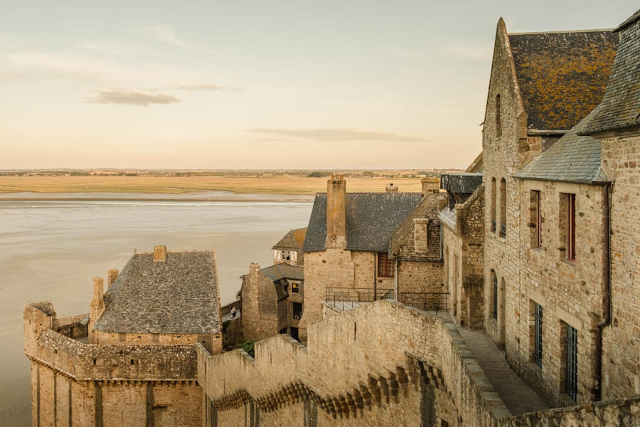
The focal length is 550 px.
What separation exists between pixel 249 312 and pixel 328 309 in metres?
11.4

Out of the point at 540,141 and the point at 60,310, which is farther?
the point at 60,310

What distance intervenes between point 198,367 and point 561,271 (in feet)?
68.1

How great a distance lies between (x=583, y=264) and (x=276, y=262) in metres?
37.7

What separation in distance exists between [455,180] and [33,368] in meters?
24.7

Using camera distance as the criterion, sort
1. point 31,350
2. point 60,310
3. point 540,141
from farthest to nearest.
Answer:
point 60,310 → point 31,350 → point 540,141

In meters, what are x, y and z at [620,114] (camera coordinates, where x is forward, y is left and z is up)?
(9.15, -4.97, 1.64)

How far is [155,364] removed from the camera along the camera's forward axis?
27828 millimetres

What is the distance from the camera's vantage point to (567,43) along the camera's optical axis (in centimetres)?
1593

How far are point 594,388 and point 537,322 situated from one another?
3.14m

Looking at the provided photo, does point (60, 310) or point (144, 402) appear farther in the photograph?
point (60, 310)

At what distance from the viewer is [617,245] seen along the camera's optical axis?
9.36 meters

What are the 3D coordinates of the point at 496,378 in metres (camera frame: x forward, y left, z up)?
(13.84, -4.42, -4.14)

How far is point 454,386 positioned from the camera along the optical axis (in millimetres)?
11703

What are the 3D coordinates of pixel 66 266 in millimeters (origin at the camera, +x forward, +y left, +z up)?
(61531, 28202, -5893)

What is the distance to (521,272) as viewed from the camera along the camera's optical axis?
14.1 metres

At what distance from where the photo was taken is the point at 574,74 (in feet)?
50.0

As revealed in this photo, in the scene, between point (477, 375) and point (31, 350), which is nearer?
point (477, 375)

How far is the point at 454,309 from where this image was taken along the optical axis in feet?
67.9

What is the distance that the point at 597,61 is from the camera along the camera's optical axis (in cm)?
1542

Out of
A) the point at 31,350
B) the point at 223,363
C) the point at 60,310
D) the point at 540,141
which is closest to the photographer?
the point at 540,141

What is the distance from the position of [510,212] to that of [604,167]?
17.7ft

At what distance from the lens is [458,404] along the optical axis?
1140 cm
